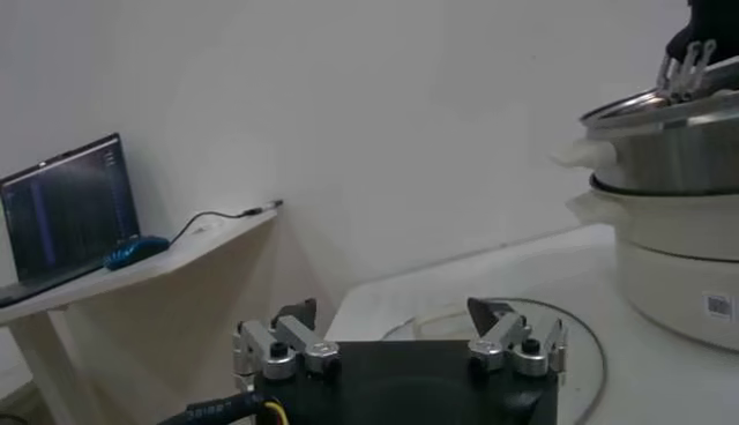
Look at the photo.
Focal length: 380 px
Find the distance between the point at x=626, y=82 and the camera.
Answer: 63.8 centimetres.
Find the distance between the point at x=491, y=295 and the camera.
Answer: 57.1 centimetres.
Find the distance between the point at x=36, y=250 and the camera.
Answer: 85.2 centimetres.
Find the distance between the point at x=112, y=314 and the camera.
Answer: 94.7 centimetres.
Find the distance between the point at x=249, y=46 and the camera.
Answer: 73.2 centimetres.
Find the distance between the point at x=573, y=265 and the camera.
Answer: 57.8 centimetres.
